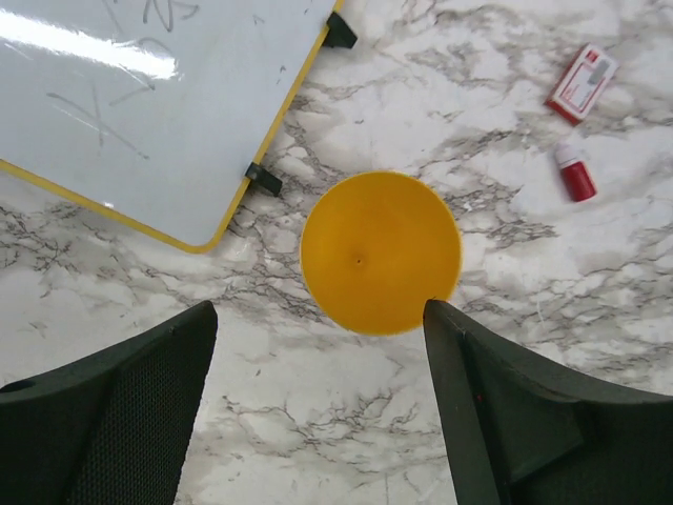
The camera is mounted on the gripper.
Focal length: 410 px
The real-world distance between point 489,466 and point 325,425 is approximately 0.296 metres.
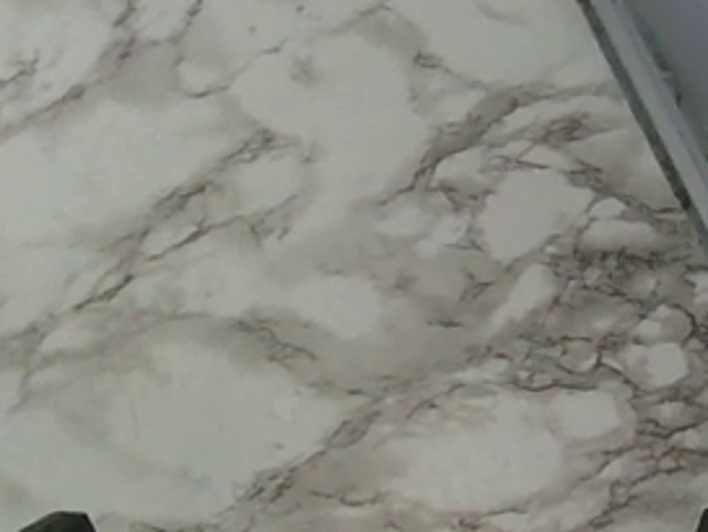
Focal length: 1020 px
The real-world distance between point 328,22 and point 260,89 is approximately 0.050 metres.
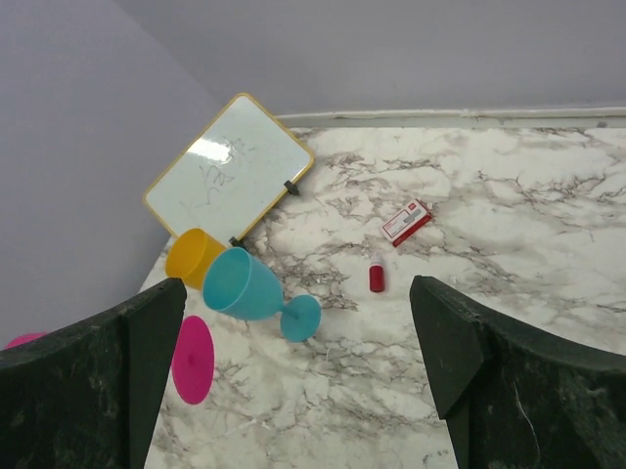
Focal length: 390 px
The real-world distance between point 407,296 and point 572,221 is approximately 0.216 metres.
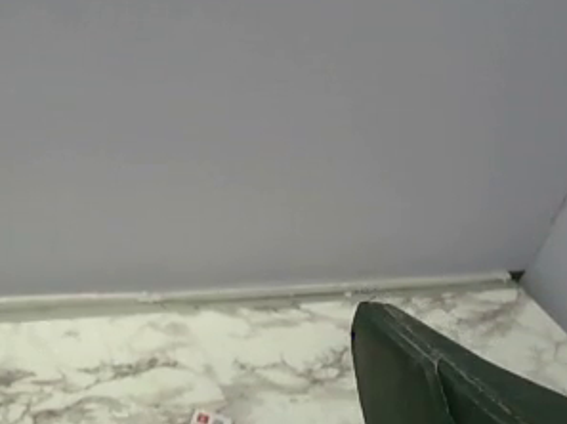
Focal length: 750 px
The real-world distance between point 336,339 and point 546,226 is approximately 0.389 metres.
